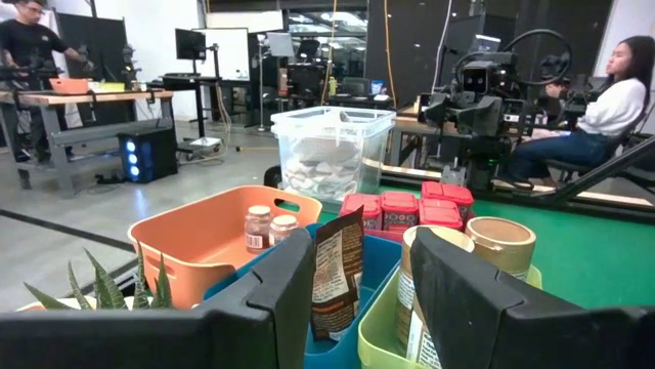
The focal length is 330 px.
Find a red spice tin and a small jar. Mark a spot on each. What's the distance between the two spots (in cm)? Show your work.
Red spice tin: at (399, 201), depth ≈ 45.0 cm
Small jar: at (258, 218), depth ≈ 44.2 cm
Offset across the image ≈ 19.1 cm
Depth offset = 45.0 - 44.2 = 0.8 cm
Straight-line distance = √(offset across the image² + depth offset²) = √(19.1² + 0.8²) = 19.1 cm
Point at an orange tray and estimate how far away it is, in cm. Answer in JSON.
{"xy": [194, 234], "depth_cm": 44.8}
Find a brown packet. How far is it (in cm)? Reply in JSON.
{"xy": [340, 235], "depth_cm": 26.0}
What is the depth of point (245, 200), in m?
0.49
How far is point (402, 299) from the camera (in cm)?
27.3
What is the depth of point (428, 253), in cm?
8.7
